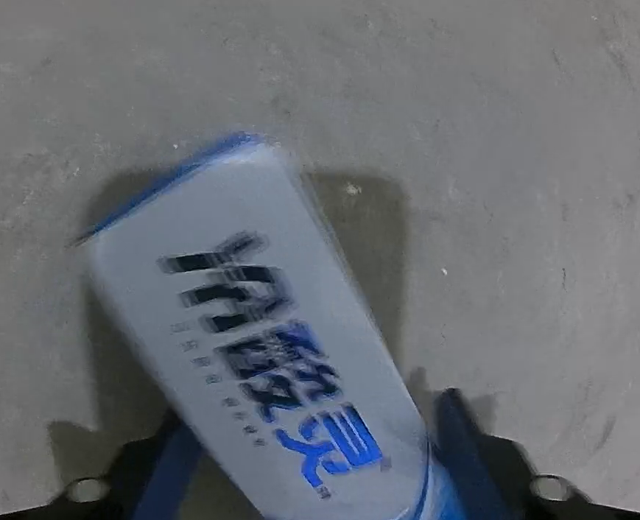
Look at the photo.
What depth does the camera see the grey concrete floor at (237, 26) at? Reply in plain English.
Answer: About 4.3 inches from the camera.
Depth reading at point (284, 383)? Reply in plain English.
Answer: Estimated at 3.6 inches.
Point (217, 208) or point (560, 385): which one is nearer the camera? Reply in plain English.
Answer: Point (217, 208) is the nearer one.
distance camera point (420, 232)
Reply in plain English.
Answer: Approximately 4.7 inches.
Do you think point (160, 347) or point (617, 299) is closer to the camera? Reply in plain English.
Answer: That would be point (160, 347).
How far is point (300, 518) from me, looking through this camera? Reply in plain English.
Answer: 3.7 inches from the camera.
